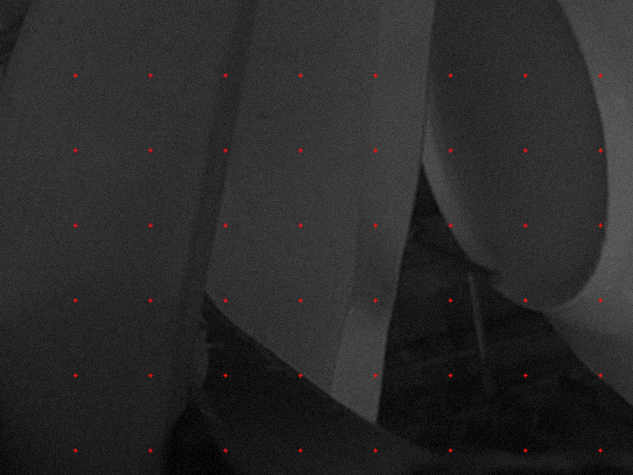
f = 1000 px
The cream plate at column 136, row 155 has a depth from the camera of 9.1 cm.
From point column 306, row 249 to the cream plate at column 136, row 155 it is 11.3 cm.
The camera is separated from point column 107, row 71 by 9.3 cm.
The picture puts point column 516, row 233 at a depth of 33.1 cm.
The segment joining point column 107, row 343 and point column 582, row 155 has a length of 21.1 cm.
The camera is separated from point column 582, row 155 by 28.1 cm.
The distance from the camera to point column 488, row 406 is 49.3 cm.
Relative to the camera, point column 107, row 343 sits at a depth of 9.1 cm.
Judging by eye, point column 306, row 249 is 20.3 cm from the camera.
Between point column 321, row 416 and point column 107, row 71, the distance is 3.7 cm.
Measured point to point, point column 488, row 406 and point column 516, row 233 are 18.0 cm apart.
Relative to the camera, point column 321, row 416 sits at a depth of 8.8 cm.
